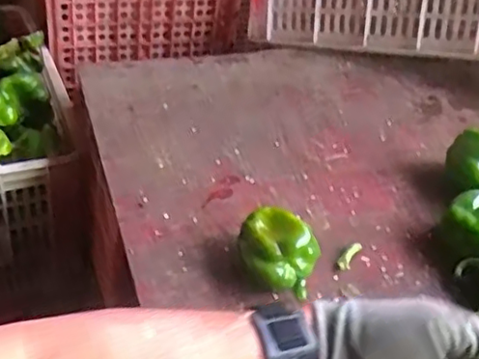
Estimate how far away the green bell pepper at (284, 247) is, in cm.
64.4
